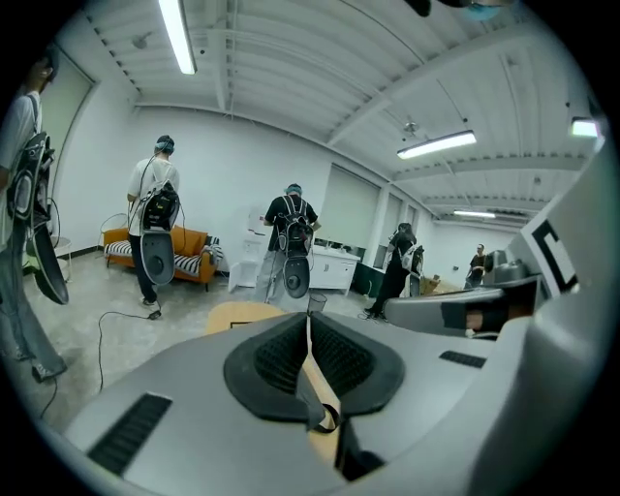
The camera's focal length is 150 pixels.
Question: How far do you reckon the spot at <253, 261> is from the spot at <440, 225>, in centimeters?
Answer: 522.5cm

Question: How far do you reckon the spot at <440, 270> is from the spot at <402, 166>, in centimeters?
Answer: 342.3cm

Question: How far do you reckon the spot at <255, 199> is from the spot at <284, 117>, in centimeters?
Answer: 131.1cm

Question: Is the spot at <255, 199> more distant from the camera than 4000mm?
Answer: no

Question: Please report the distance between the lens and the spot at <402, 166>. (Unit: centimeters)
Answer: 228.6cm

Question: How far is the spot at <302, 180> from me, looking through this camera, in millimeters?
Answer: 2188mm

